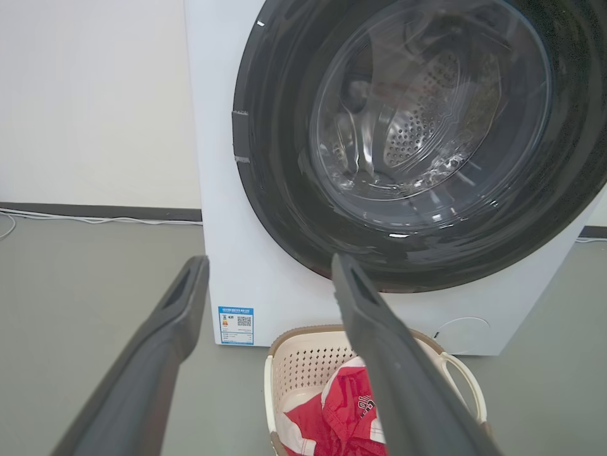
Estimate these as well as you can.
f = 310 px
the surface at (144, 19) camera range (cm)	79
spatial distance the surface at (208, 394) to the basket at (308, 363) (cm)	21
the surface at (478, 329) z distance from camera (cm)	65
